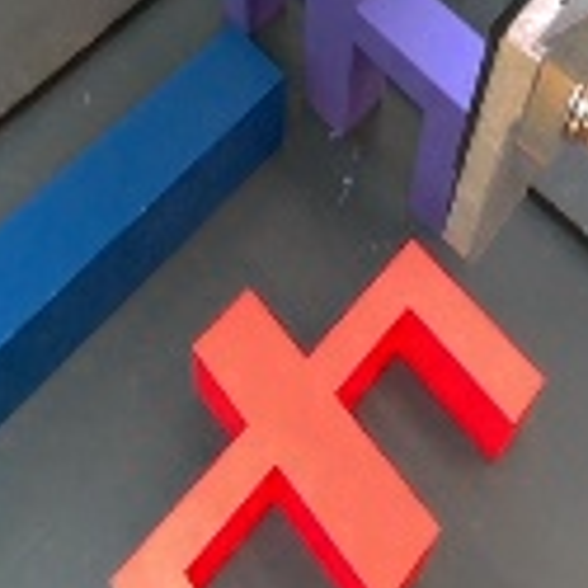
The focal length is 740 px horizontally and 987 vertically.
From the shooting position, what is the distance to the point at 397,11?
31.3cm

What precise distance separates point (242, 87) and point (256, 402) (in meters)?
0.115

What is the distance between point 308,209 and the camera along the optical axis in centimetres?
35.3

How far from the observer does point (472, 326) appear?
0.974 ft

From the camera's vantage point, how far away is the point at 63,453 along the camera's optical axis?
0.300 m

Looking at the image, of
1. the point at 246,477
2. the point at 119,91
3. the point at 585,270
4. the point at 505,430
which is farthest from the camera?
the point at 119,91

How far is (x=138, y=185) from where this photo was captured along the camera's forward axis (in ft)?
1.014

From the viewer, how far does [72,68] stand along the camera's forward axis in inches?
15.04

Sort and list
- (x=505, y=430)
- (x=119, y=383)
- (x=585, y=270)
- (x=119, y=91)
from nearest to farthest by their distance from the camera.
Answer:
(x=505, y=430)
(x=119, y=383)
(x=585, y=270)
(x=119, y=91)

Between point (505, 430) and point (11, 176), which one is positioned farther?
point (11, 176)

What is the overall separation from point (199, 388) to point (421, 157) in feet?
0.402

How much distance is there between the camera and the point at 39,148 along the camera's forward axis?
1.183ft

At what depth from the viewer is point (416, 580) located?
28.8cm

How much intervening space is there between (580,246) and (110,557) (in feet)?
0.764

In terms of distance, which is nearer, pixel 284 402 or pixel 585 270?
pixel 284 402

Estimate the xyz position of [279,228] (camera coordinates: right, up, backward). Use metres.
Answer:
(-0.007, 0.024, -0.347)

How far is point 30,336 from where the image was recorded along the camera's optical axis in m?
0.289

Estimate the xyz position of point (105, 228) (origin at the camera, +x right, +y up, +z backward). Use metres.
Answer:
(-0.077, 0.021, -0.300)

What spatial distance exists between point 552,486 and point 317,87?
0.570ft

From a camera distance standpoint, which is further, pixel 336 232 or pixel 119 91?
pixel 119 91

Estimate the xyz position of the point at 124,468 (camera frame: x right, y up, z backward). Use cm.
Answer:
(-6.8, -5.2, -30.0)

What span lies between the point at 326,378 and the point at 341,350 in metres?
0.011

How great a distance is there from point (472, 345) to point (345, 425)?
0.187 feet
